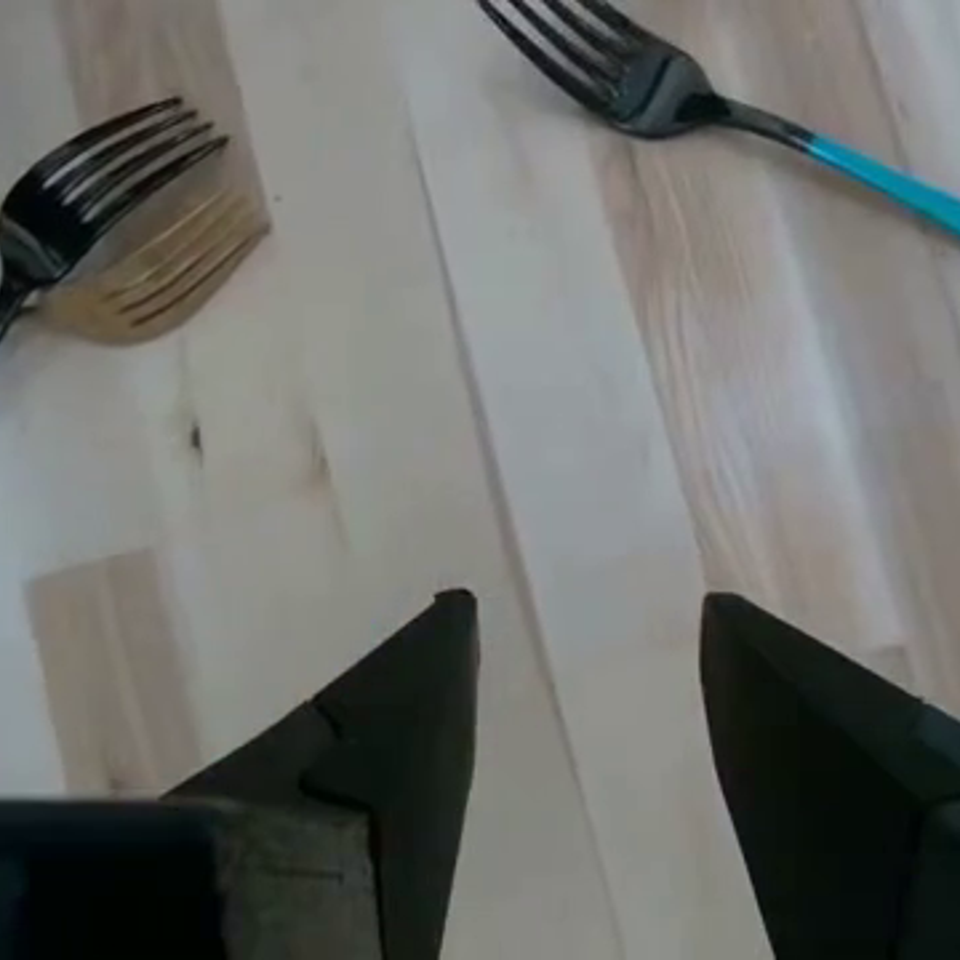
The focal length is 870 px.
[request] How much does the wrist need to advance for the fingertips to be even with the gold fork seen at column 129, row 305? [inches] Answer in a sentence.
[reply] The approach depth from the fingertips to the gold fork seen at column 129, row 305 is about 5.2 in.
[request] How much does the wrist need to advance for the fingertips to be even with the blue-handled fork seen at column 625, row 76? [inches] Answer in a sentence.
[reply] The approach depth from the fingertips to the blue-handled fork seen at column 625, row 76 is about 6.0 in.
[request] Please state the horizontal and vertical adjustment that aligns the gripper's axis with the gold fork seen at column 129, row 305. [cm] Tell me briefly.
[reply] Move 11.2 cm to the left and 2.0 cm up.
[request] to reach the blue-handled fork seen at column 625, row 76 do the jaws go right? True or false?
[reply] True
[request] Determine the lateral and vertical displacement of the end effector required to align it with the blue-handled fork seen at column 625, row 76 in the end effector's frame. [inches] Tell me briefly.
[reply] You'd move 0.7 in to the right and 3.0 in up.
